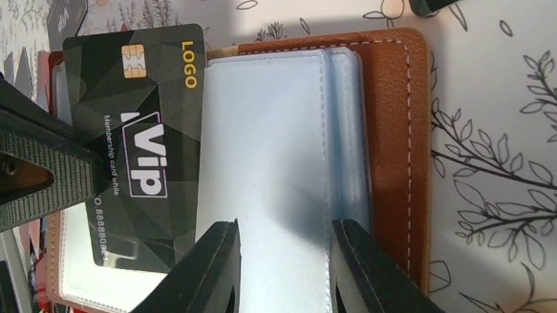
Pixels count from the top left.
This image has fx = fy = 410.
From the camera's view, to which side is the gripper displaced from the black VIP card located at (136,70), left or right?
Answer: Right.
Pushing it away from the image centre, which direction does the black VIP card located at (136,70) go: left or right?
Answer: Left.
